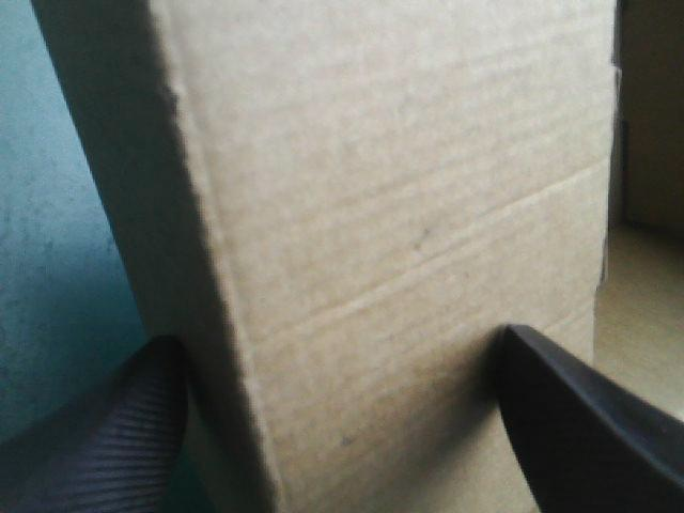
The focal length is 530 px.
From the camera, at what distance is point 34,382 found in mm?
285

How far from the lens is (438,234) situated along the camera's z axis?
0.099 meters

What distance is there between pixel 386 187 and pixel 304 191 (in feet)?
0.052

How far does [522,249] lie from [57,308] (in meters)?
0.274

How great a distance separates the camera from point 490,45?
9.6cm

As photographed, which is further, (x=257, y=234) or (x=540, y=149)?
(x=540, y=149)

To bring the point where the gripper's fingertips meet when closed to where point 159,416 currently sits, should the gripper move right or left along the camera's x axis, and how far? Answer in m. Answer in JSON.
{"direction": "left", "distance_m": 0.036}

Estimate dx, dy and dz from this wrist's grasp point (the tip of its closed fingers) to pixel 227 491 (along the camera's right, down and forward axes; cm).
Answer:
(-2.7, 3.0, 0.5)

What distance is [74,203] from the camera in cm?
32.0

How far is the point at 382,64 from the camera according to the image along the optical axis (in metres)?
0.083

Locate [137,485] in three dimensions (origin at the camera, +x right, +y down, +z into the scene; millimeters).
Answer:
(-35, 45, 94)

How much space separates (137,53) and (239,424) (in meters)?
0.061

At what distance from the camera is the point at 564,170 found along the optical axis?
11.8 cm

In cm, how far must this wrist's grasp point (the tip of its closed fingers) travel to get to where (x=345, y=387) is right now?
2.6

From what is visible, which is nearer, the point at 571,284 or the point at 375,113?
the point at 375,113

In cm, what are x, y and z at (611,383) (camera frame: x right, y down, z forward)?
(4.6, 2.6, 9.0)

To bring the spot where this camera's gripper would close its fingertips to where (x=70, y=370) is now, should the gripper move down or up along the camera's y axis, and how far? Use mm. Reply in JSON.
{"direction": "down", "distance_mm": 46}

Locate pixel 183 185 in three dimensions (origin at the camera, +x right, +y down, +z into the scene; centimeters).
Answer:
(-2.2, -0.6, 7.5)

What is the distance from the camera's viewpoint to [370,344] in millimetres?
95

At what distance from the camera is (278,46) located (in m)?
0.073

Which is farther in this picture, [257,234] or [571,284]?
[571,284]

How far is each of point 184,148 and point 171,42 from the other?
1.3cm

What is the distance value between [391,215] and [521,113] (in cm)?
3.7

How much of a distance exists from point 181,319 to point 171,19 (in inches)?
2.42

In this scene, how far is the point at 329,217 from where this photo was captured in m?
0.084
